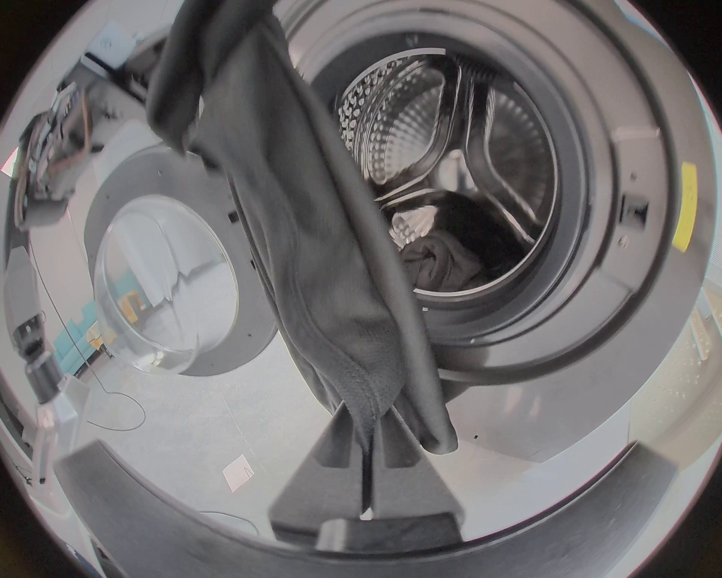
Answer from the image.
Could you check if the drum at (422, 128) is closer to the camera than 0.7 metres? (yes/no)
yes
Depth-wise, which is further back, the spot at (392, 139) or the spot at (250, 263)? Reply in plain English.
The spot at (392, 139) is deeper.
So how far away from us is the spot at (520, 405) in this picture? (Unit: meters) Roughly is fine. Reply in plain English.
About 0.18 metres from the camera.
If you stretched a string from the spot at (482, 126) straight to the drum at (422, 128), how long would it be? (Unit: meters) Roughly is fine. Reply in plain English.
Roughly 0.12 metres.
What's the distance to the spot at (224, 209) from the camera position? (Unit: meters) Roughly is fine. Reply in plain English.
Around 0.24 metres.
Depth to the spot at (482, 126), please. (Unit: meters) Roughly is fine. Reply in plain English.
Somewhere near 0.26 metres.
